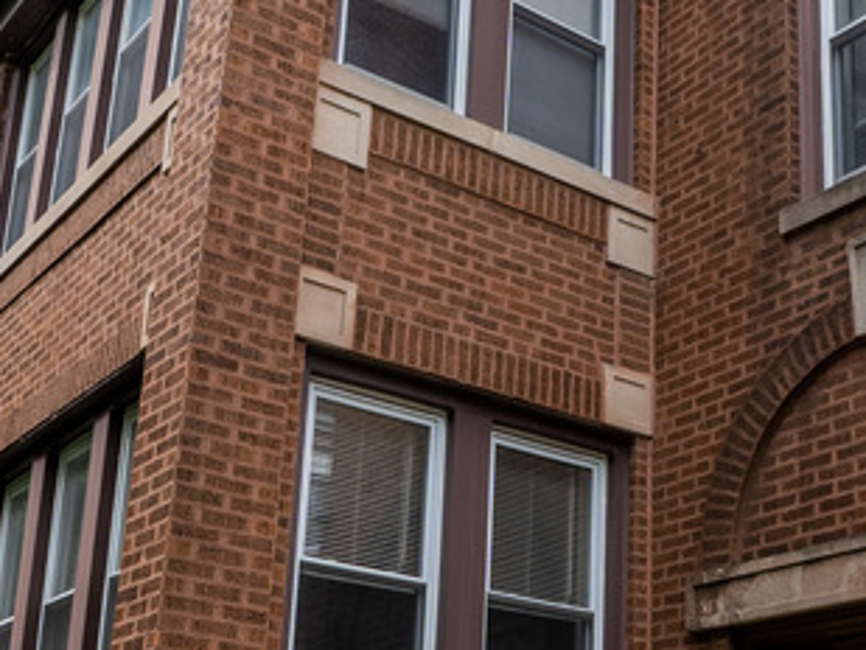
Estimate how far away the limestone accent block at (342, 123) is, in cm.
594.4
